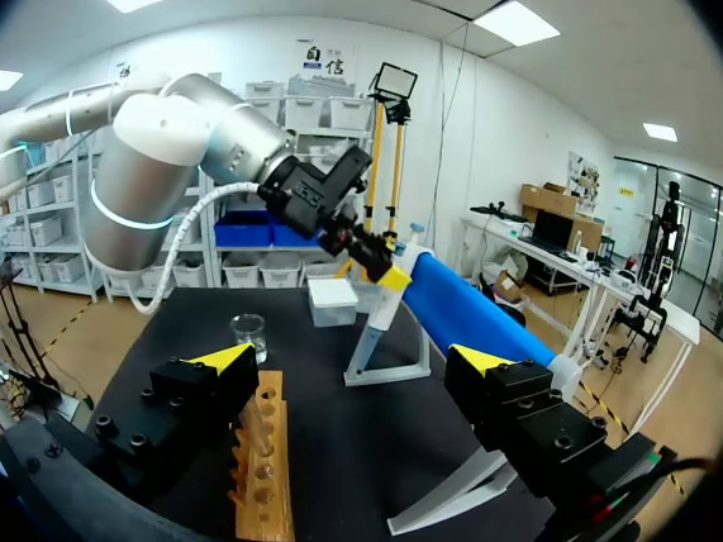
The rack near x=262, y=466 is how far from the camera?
21.2 centimeters.

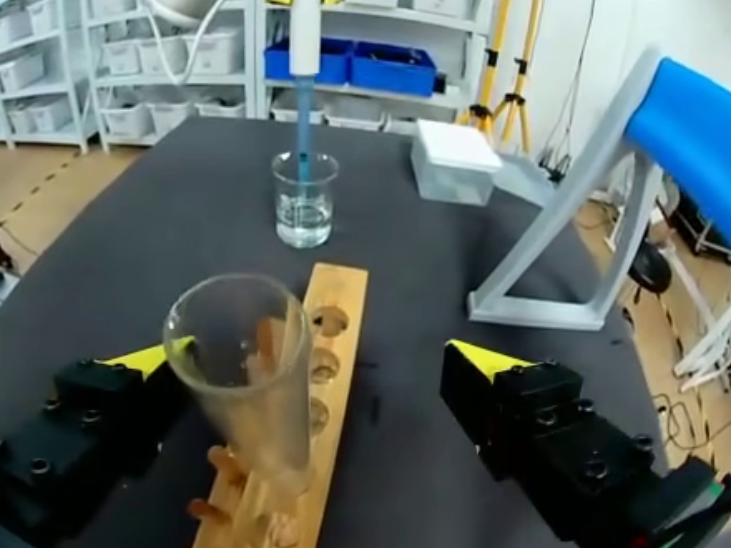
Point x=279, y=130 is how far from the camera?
56.1 centimeters.

